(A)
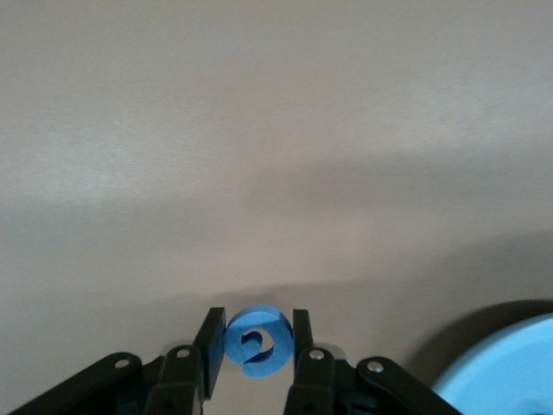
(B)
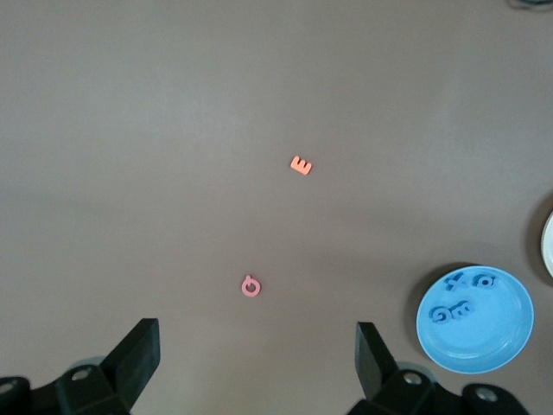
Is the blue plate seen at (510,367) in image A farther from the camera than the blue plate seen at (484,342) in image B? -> No.
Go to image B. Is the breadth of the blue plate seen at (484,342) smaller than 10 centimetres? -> No.
